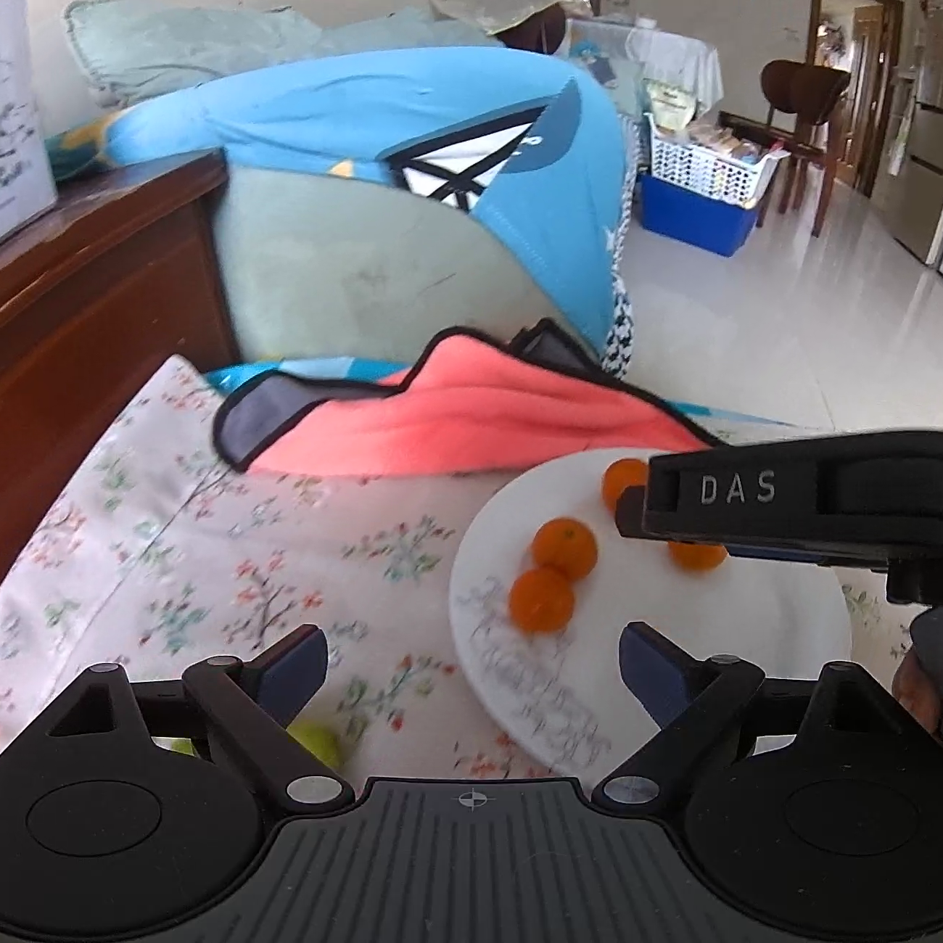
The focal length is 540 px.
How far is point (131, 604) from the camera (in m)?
0.26
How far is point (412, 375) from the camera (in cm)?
36.1
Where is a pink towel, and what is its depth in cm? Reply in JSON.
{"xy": [475, 407], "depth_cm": 32.3}
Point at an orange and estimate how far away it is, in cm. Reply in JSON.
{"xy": [540, 594], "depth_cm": 23.3}
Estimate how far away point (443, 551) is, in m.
0.29
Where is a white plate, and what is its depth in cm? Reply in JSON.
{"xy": [556, 692], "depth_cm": 22.1}
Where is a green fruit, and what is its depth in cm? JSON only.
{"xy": [318, 738], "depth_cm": 19.1}
